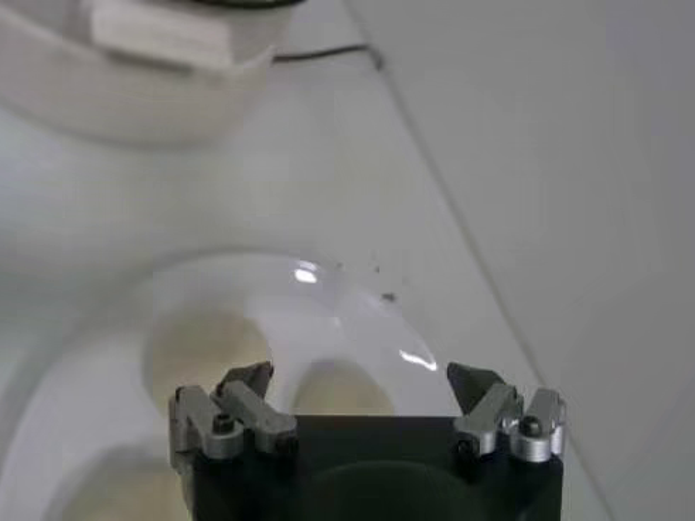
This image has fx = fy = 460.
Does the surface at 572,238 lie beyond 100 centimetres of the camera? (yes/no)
No
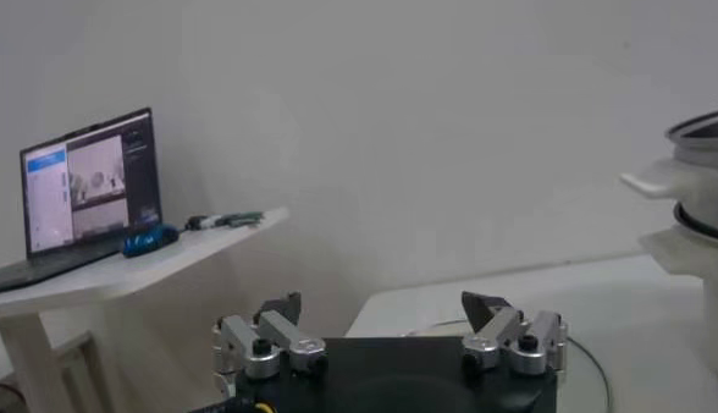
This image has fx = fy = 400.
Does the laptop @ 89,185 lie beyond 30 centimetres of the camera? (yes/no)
Yes
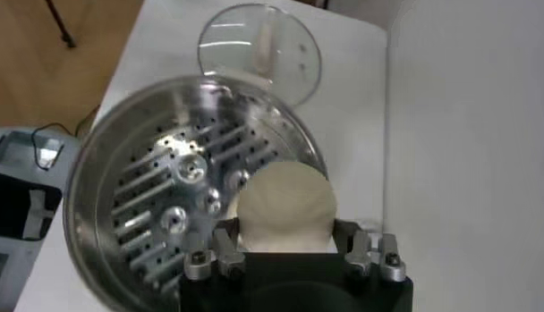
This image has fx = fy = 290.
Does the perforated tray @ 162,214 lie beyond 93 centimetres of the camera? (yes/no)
No
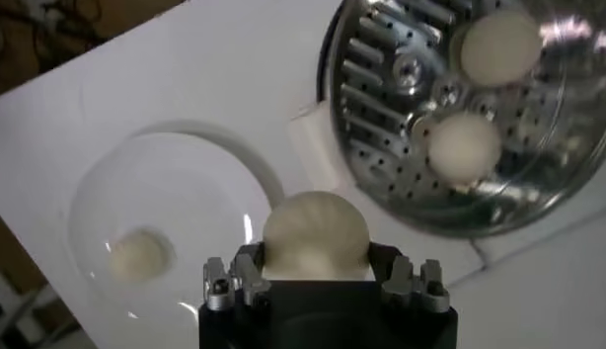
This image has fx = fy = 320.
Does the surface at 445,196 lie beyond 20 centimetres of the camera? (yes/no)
Yes
